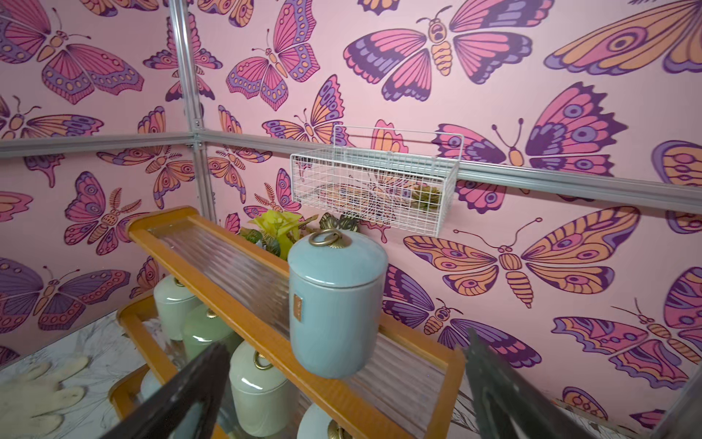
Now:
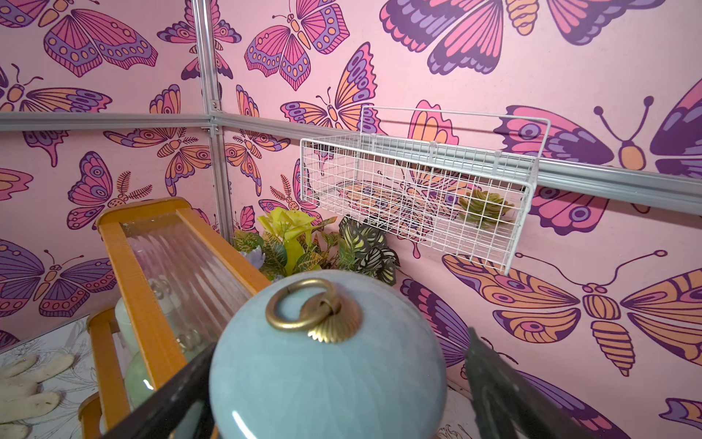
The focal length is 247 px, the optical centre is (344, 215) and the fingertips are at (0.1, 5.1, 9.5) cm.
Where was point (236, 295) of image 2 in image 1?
[258, 269]
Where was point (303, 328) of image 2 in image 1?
[327, 244]
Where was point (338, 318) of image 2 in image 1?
[340, 244]
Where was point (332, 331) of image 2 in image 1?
[338, 248]
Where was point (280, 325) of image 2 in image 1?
[317, 247]
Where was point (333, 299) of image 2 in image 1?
[337, 237]
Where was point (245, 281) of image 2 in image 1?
[264, 260]
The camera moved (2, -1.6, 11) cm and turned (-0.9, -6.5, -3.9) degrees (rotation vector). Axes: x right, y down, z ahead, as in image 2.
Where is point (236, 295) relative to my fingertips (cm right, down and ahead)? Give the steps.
In image 1: (258, 269)
Lens distortion: small
Without the rotation = (258, 269) rotated by (0.9, 6.5, 3.9) degrees = (285, 258)
Shift in x = 285 − 236 = 49 px
Pixels from centre = 285 − 344 = -59 px
Depth = (focal length × move right − pixels from centre × move ahead) / shift = (247 × 2 − (-59) × 11) / 49 = (494 − (-649)) / 49 = 1143 / 49 = 23.3 cm
Right of the camera ≈ -10.3 cm
Down from the camera ≈ 7.0 cm
From the fingertips = (right, down, depth) − fingertips = (-10.3, 7.0, 23.3) − (0.1, 5.1, 9.5) = (-10.4, 1.9, 13.8) cm
Between the fingers? no
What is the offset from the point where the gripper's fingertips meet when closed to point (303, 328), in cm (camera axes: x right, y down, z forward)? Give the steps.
In image 1: (327, 244)
Lens distortion: small
Without the rotation = (327, 244) rotated by (0.9, 6.5, 3.9) degrees = (353, 240)
Shift in y = 240 − 328 = -88 px
Pixels from centre = 240 − 215 = 25 px
Depth = (focal length × move down − pixels from centre × move ahead) / shift = (247 × (-1.6) − 25 × 11) / (-88) = (-395.2 − 275) / (-88) = -670.2 / (-88) = 7.6 cm
Right of the camera ≈ -1.3 cm
Down from the camera ≈ 3.2 cm
From the fingertips = (right, down, depth) − fingertips = (-1.3, 3.2, 7.6) − (0.1, 5.1, 9.5) = (-1.4, -1.9, -1.9) cm
Between the fingers? no
